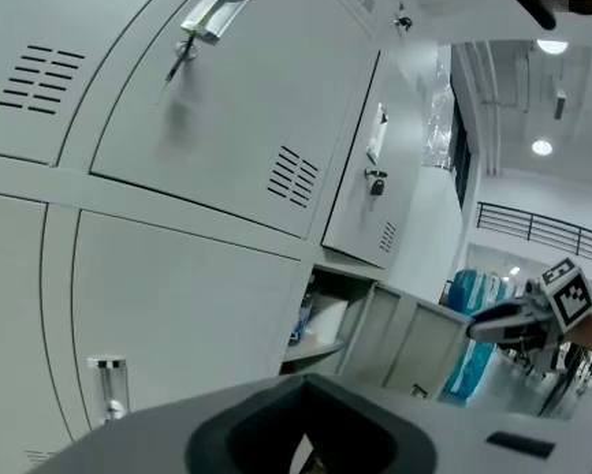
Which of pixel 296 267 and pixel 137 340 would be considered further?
pixel 296 267

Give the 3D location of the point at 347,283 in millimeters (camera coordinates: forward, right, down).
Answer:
(542, 143, 125)

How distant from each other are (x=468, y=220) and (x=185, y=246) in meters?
6.073

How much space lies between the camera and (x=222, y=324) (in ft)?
0.763

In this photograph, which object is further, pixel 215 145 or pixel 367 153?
pixel 367 153

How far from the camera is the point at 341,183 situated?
328mm

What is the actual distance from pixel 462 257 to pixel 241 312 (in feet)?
19.133

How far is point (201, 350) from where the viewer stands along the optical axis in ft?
0.712

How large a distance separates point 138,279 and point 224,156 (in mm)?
150

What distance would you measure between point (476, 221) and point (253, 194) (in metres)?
6.518

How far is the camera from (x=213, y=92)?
188 mm

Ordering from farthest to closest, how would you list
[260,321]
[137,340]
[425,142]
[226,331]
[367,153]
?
[425,142]
[367,153]
[260,321]
[226,331]
[137,340]

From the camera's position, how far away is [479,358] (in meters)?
0.953

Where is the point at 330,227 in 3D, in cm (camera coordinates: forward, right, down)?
(32.2, 5.3, -1.6)

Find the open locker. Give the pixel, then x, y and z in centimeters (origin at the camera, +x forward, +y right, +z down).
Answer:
[334, 324], at (50.9, 10.3, 23.2)

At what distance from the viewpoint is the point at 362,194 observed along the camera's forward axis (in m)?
0.345

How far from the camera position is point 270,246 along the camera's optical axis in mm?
262

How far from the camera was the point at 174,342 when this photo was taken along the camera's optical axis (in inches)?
7.68
